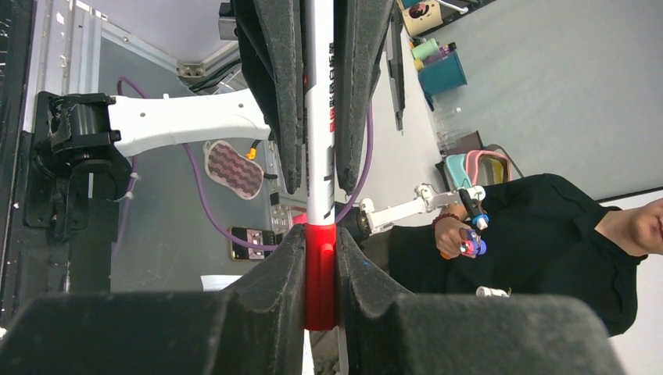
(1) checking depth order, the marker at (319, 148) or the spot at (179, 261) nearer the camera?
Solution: the marker at (319, 148)
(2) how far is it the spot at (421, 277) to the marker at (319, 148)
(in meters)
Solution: approx. 1.005 meters
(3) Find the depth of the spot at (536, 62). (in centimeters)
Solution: approx. 216.3 centimeters
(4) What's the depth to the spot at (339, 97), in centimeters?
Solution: approx. 11.1 centimeters
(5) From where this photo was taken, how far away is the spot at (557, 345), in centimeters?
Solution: approx. 3.1 centimeters
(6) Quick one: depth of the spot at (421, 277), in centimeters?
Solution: approx. 103.0 centimeters
